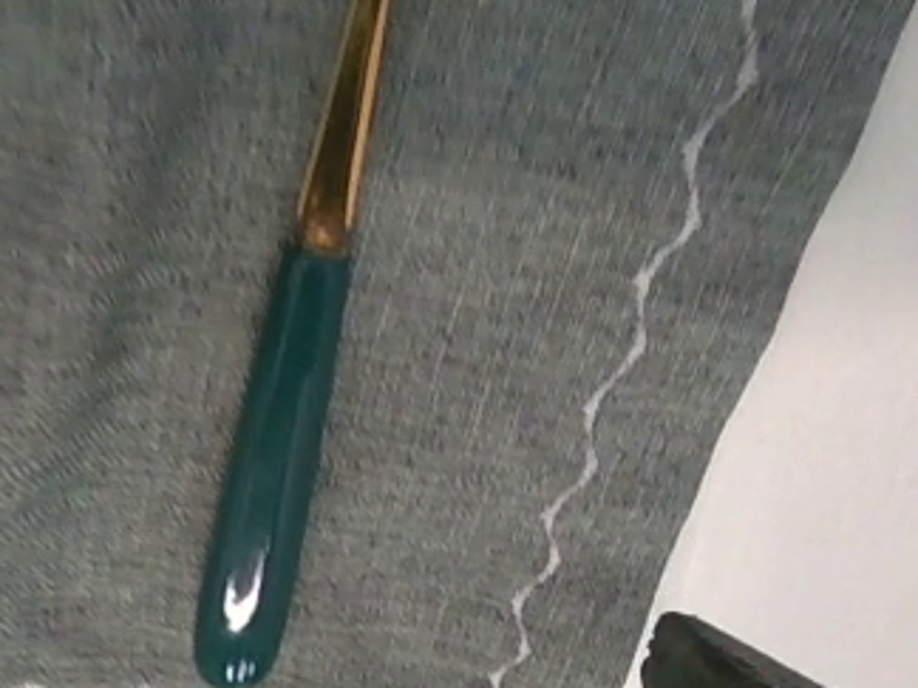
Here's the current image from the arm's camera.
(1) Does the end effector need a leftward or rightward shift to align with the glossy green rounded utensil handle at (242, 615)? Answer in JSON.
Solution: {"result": "left"}
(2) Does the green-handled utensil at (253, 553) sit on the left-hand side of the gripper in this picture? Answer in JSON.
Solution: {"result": true}
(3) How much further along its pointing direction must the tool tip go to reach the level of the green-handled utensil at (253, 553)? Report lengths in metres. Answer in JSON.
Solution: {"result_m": 0.034}
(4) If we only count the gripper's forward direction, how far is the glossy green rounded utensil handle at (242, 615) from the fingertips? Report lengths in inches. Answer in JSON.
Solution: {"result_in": 1.1}
